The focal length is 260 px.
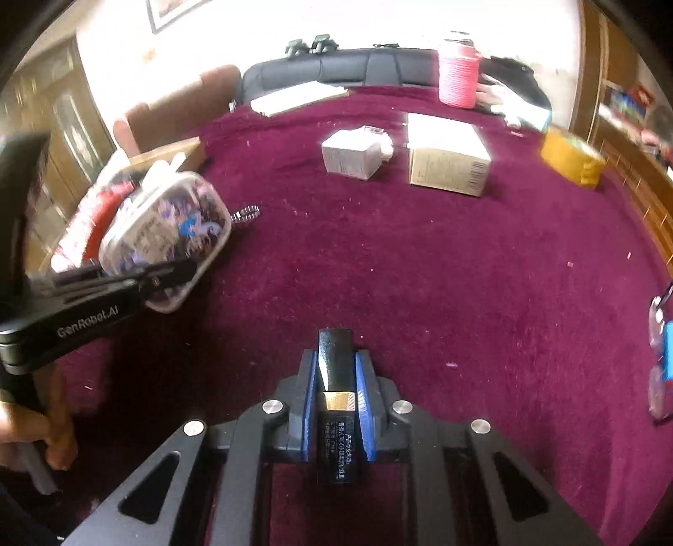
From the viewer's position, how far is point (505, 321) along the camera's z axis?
132 millimetres

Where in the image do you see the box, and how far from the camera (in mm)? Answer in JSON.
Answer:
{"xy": [176, 151], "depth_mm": 314}

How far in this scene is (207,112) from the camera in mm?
1196

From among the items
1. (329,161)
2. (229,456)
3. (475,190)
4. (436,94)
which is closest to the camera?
(229,456)

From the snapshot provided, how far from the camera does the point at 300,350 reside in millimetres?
140

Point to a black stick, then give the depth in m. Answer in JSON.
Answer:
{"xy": [335, 378], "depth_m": 0.107}

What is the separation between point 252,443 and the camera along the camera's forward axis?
0.061 metres

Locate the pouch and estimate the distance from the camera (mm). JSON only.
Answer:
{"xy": [168, 234], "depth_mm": 148}

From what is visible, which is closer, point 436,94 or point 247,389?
point 247,389

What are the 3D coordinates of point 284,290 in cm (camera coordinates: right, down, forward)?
(-3.1, 0.0, 16.6)

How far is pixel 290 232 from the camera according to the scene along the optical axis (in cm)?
19.9

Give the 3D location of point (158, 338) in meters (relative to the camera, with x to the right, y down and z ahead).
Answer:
(-0.125, 0.036, 0.153)

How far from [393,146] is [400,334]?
24.1 centimetres

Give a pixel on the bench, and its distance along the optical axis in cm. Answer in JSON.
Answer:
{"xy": [462, 273], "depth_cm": 15.7}

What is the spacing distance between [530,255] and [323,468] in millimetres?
202

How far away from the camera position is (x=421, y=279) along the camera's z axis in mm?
158

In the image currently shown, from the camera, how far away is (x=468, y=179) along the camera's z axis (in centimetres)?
19.5

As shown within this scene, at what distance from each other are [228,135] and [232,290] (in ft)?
1.236

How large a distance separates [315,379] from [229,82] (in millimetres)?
1954

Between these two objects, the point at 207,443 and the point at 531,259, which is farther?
the point at 531,259

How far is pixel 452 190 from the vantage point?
209 mm
